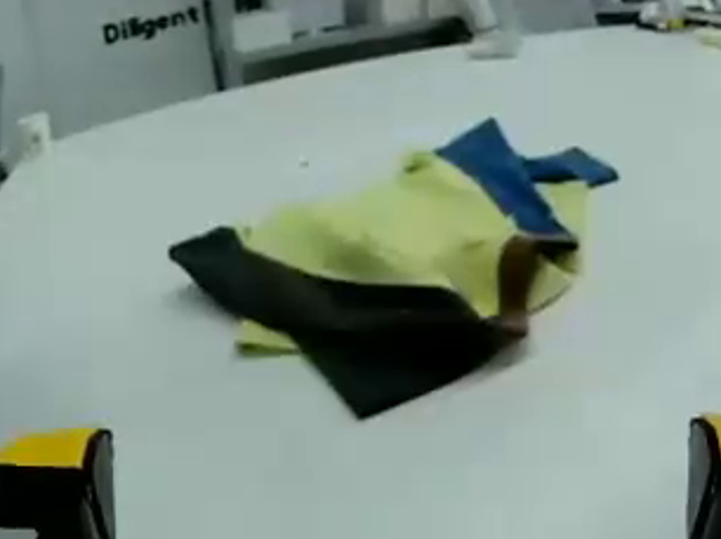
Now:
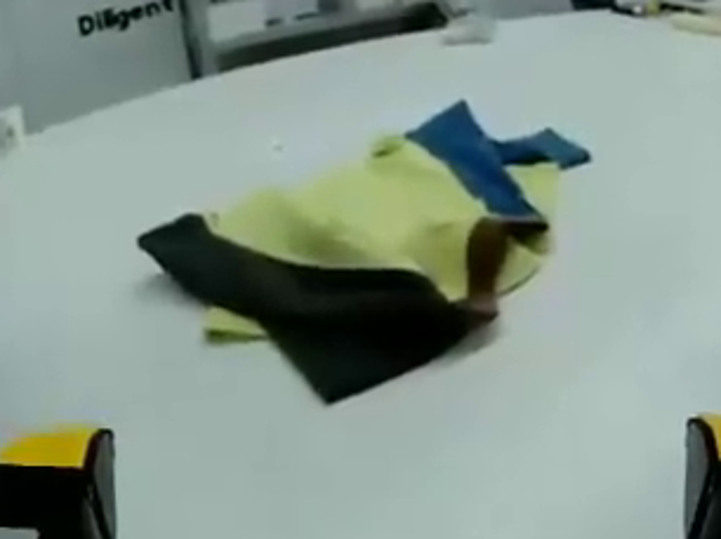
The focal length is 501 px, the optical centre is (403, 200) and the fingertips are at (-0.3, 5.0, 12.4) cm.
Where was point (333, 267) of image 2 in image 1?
[366, 282]
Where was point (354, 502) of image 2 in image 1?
[382, 515]
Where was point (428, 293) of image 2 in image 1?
[460, 310]
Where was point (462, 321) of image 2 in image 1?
[493, 338]
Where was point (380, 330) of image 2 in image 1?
[411, 346]
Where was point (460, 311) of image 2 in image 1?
[491, 328]
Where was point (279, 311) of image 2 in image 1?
[311, 326]
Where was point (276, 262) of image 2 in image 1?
[310, 277]
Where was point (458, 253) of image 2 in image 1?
[489, 270]
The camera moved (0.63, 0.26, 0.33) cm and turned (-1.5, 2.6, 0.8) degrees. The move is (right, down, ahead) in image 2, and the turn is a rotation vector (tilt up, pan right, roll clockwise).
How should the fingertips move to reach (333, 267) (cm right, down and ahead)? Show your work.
In image 1: (366, 282)
Lens distortion: too large to triangulate
Estimated depth ≈ 30.4 cm
Right of the camera = (x - centre x) × depth / focal length = (333 - 403) × 30.4 / 501 = -4.2 cm
Down from the camera = (y - centre y) × depth / focal length = (267 - 200) × 30.4 / 501 = 4.1 cm
Offset = (right, down, depth) - fingertips = (-4.2, 4.1, 30.4) - (-0.3, 5.0, 12.4) = (-3.9, -0.9, 18.0) cm
Between the fingers? no
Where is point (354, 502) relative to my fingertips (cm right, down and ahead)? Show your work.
In image 1: (382, 515)
Lens distortion: too large to triangulate
Estimated depth ≈ 18.5 cm
Right of the camera ≈ -2.1 cm
Down from the camera ≈ 12.9 cm
Offset = (right, down, depth) - fingertips = (-2.1, 12.9, 18.5) - (-0.3, 5.0, 12.4) = (-1.8, 7.9, 6.1) cm
Between the fingers? no
